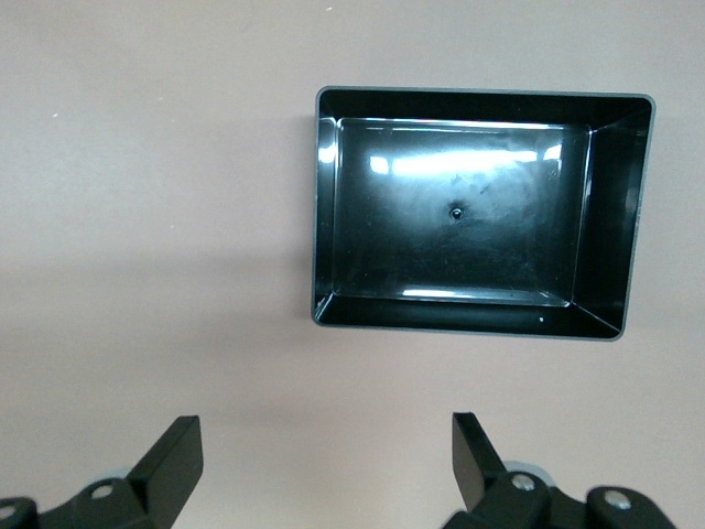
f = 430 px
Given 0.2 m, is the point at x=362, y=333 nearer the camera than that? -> no
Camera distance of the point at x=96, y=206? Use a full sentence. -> The distance between the lens and the point at x=96, y=206 is 0.541 m.
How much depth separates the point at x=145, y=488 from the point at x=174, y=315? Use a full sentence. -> Behind the point at x=145, y=488, at a greater camera distance, sits the point at x=174, y=315, by 0.446 m.
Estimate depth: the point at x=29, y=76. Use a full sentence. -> The scene depth at the point at x=29, y=76 is 0.521 m.
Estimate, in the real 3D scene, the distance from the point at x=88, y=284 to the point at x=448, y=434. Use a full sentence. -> The actual distance between the point at x=88, y=284 and the point at x=448, y=434 is close to 0.515 m.
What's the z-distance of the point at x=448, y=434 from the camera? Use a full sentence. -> The point at x=448, y=434 is at a depth of 0.559 m.
